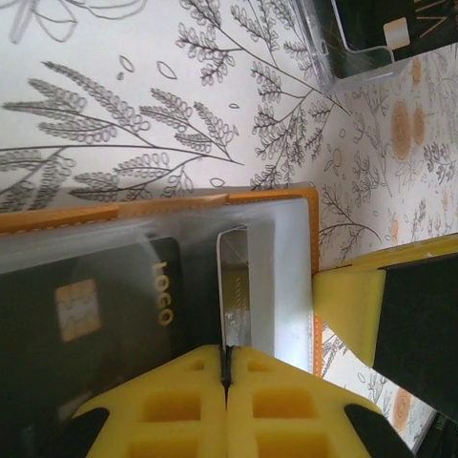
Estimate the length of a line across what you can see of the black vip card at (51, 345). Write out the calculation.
True span: about 3.0 cm
Edges: (34, 267), (68, 416)
Span in pixels = sqrt((68 - 34)^2 + (416 - 267)^2) = 153 px
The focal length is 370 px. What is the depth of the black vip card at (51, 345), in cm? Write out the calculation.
Distance from the camera = focal length * true span / span in pixels = 370 * 3.0 / 153 = 7.3 cm
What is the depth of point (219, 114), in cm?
12.2
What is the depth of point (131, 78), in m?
0.10
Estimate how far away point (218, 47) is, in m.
0.12
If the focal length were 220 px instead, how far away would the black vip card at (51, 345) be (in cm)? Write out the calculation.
Distance from the camera = focal length * true span / span in pixels = 220 * 3.0 / 153 = 4.3 cm
